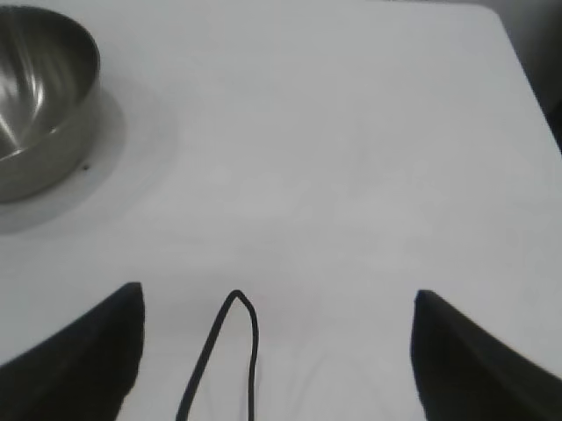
- lens-to-spot at (208, 315) distance: 34.4 cm
- the spot at (292, 148) camera depth: 45.4 cm
- the spot at (268, 384) observed depth: 31.5 cm
- farther one between the spot at (80, 352) and the spot at (202, 310): The spot at (202, 310)
